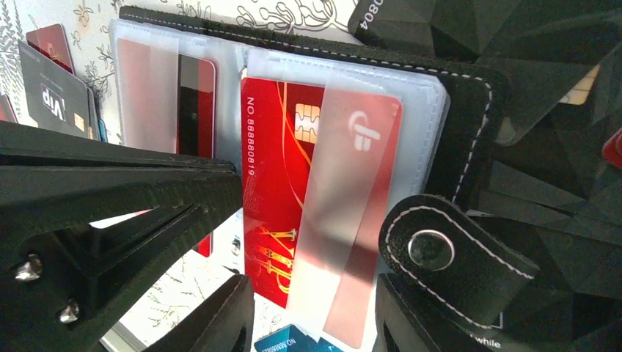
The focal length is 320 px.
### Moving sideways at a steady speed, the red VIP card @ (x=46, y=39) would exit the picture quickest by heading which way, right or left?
left

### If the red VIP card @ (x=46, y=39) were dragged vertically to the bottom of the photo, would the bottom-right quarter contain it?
no

